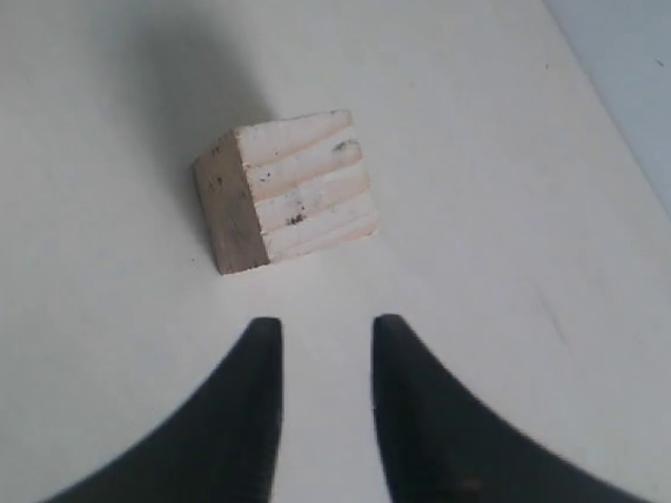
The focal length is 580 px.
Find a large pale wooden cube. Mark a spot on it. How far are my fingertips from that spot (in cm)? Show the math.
Where the fingertips would meet: at (328, 360), depth ≈ 12.0 cm
Large pale wooden cube: at (282, 185), depth ≈ 20.3 cm
Ahead = object depth − fingertip depth = 20.3 − 12.0 = 8.3 cm
Right of the fingertips ≈ -1.5 cm
Down from the fingertips ≈ -3.8 cm
Distance = √(ahead² + right² + down²) = √(8.3² + (-1.5)² + (-3.8)²) = 9.3 cm
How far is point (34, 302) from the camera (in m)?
0.20
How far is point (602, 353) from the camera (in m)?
0.34
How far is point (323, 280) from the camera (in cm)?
26.0
